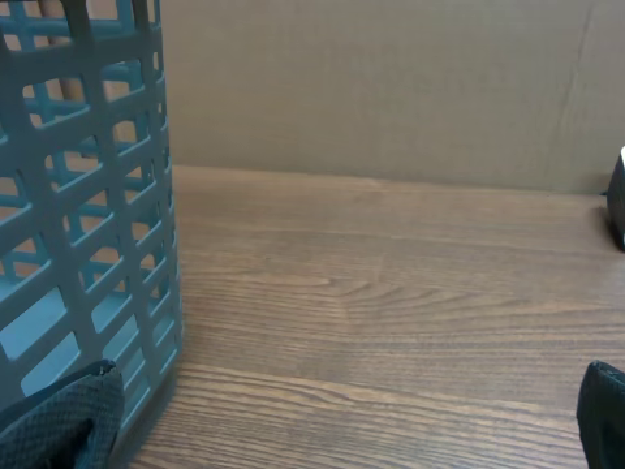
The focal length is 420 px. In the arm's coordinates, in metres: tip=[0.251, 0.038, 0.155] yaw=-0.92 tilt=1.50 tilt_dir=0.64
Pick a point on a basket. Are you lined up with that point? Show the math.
Basket: pixel (69, 186)
Where the gripper would land if it went straight down: below the picture
Offset right in the picture ≈ -0.098 m
Offset up in the picture ≈ 0.070 m
Picture right, in the arm's axes = (cos(yaw), sin(yaw)) = (cos(-0.92), sin(-0.92)) = (0.606, -0.796)
Picture up, in the arm's axes = (-sin(yaw), cos(yaw)) = (0.796, 0.606)
Move = offset right · picture right + offset up · picture up = -0.098 · (0.606, -0.796) + 0.070 · (0.796, 0.606) = (-0.004, 0.120) m
Goal = tip + move = (0.251, 0.038) + (-0.004, 0.120) = (0.247, 0.158) m
Distance to move = √((-0.004)² + 0.120²) = 0.120 m
Lined up (within 0.02 m)? 0.120 ≥ 0.02, so no
